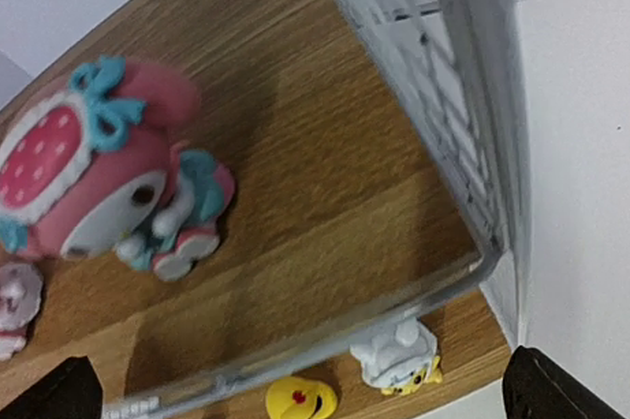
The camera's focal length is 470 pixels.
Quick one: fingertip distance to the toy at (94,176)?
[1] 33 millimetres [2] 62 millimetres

2

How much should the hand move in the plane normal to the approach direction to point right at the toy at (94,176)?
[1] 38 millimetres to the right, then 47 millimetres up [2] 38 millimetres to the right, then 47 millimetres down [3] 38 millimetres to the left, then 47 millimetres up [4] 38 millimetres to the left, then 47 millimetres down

3

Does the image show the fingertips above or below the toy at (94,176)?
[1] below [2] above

1

